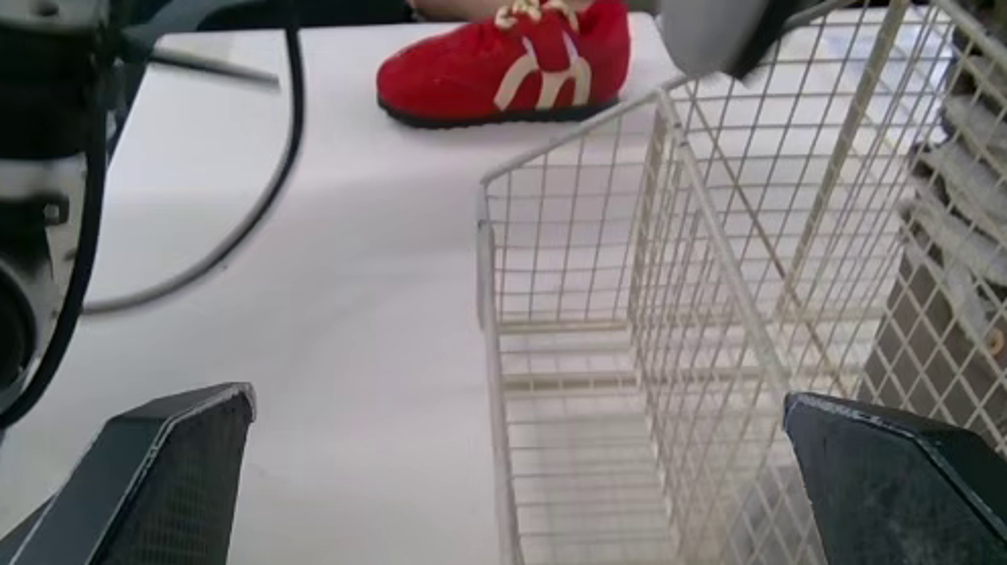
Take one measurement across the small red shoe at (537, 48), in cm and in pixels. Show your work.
Actual size ≈ 15.2 cm
Edges: (393, 56), (629, 43)
Size in the image = √((629 - 393)² + (56 - 43)²) = 236 px
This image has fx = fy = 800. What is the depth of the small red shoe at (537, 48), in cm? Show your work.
Distance from the camera = focal length · actual size / size in the image = 800 · 15.2 / 236 = 51.5 cm
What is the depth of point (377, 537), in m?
0.30
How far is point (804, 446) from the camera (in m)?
0.10
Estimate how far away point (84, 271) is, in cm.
26.3
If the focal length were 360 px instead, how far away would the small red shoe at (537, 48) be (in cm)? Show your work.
Distance from the camera = focal length · actual size / size in the image = 360 · 15.2 / 236 = 23.2 cm
